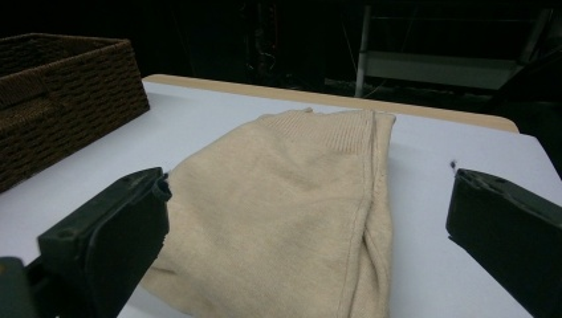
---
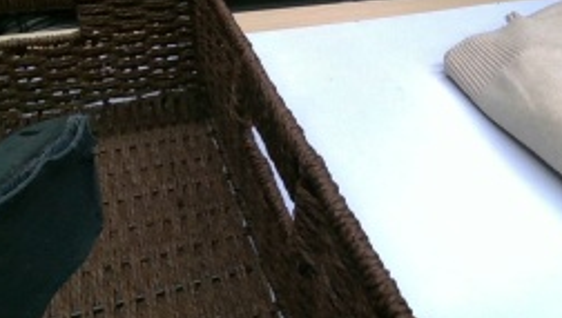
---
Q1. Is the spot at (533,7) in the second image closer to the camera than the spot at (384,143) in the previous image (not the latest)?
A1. No

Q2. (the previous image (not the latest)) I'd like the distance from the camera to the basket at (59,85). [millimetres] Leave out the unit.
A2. 379

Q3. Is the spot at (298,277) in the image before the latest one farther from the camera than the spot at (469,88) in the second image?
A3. No

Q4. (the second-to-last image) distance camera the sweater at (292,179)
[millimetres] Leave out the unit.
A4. 278

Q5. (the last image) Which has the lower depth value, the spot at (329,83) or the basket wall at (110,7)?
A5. basket wall at (110,7)

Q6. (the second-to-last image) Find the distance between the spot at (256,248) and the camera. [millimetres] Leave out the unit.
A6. 204

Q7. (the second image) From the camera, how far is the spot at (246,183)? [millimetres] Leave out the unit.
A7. 286

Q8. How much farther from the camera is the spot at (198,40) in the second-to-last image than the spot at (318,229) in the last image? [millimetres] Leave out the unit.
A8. 1417

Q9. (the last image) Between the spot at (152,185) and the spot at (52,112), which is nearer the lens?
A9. spot at (152,185)

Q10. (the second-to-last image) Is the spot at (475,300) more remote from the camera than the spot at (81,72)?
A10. No

